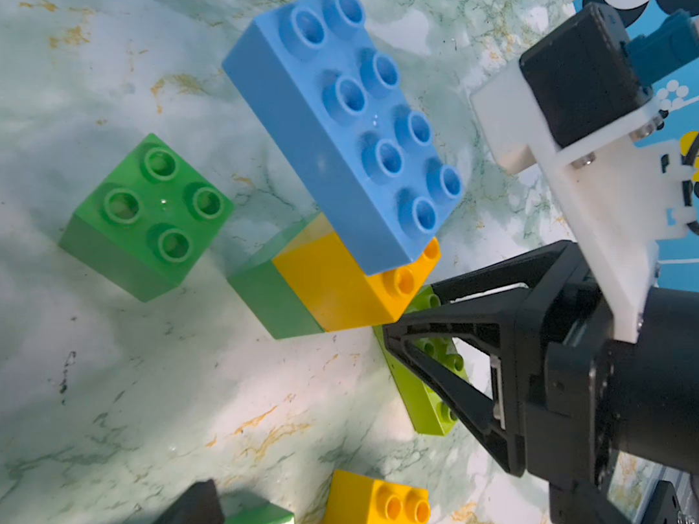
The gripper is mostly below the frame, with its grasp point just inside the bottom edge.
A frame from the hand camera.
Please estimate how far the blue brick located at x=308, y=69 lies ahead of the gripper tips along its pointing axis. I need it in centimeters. 4.4 centimeters.
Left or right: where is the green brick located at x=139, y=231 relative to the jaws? Left.
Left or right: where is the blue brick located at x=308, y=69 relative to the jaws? Left.
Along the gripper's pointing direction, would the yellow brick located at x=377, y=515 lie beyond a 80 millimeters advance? No.
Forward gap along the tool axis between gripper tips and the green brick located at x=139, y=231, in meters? 0.050 meters.
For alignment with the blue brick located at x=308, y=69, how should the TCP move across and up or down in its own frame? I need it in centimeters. 1.7 centimeters left, 7.9 centimeters up.
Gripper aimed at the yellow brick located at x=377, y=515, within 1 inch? No.
